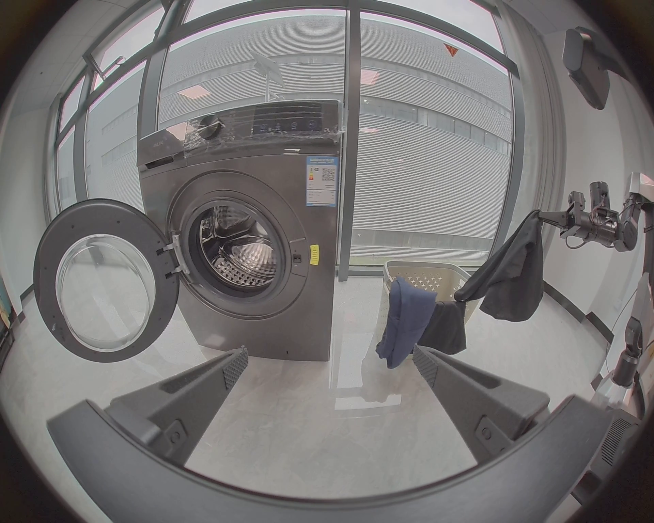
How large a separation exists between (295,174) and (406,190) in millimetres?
1005

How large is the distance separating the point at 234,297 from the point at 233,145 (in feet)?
1.397

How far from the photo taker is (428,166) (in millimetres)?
1014

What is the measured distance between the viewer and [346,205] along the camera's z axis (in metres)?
0.991

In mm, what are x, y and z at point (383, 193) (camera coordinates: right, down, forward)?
(368, -452, 1104)

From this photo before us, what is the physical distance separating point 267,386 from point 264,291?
0.372 metres

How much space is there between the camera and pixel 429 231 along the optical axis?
123.6 centimetres

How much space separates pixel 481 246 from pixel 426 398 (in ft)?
4.946

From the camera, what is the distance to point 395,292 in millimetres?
503

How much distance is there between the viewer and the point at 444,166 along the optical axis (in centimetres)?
100.9

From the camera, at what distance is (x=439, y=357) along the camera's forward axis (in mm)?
75

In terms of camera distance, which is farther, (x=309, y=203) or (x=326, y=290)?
(x=326, y=290)

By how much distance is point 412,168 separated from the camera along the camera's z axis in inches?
40.34

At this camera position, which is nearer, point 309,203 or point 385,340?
point 309,203

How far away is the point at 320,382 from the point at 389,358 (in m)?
0.266

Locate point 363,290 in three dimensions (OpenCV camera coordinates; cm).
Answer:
(23.1, 19.0, 111.7)

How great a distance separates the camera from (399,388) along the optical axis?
541 millimetres

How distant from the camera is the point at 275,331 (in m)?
0.559

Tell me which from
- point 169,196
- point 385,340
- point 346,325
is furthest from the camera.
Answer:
point 346,325

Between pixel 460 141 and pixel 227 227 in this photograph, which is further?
pixel 460 141

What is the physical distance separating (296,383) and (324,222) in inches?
22.57

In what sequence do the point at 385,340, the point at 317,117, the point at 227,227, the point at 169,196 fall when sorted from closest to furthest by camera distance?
the point at 317,117
the point at 169,196
the point at 385,340
the point at 227,227

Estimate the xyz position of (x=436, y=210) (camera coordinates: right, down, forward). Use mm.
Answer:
(806, -376, 1162)
